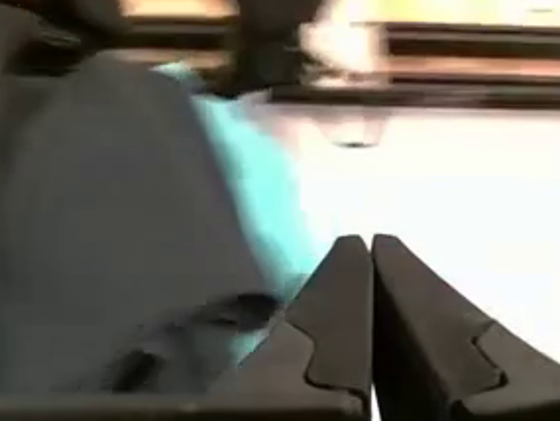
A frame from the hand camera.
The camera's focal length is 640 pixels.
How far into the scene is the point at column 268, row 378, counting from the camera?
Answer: 2.4 inches
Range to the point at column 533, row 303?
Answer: 15.6 inches
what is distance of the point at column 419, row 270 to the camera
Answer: 3.5 inches
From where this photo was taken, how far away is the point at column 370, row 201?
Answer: 17.0 inches
